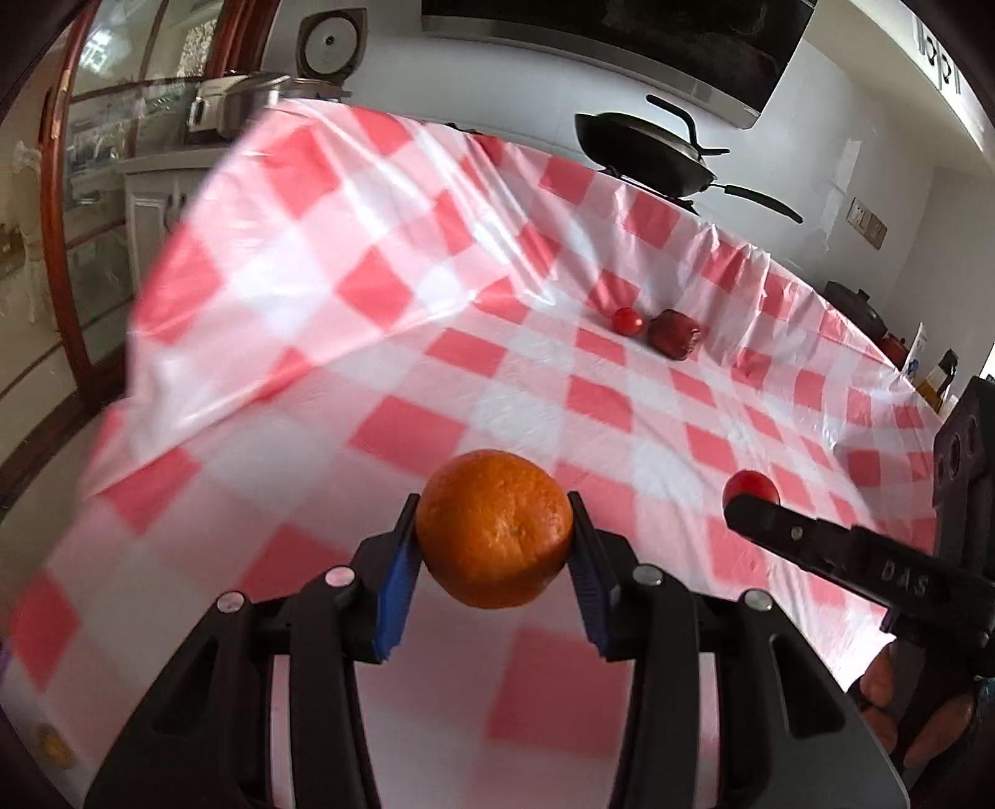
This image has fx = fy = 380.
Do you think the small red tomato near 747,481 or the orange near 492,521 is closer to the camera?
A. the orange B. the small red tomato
A.
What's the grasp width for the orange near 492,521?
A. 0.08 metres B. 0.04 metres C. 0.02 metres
B.
